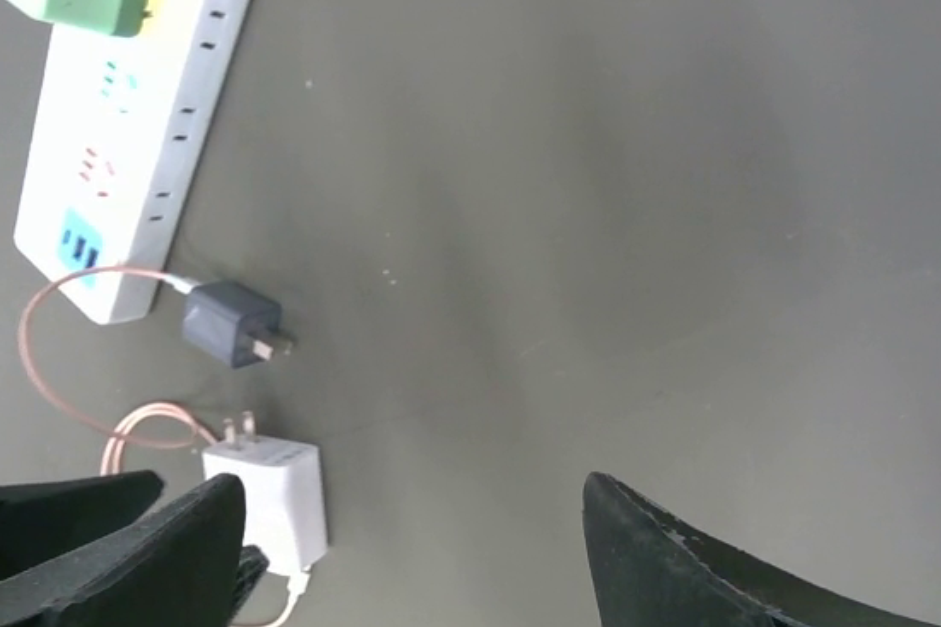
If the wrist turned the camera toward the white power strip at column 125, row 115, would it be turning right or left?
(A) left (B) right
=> A
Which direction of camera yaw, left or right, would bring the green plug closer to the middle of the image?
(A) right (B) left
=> B
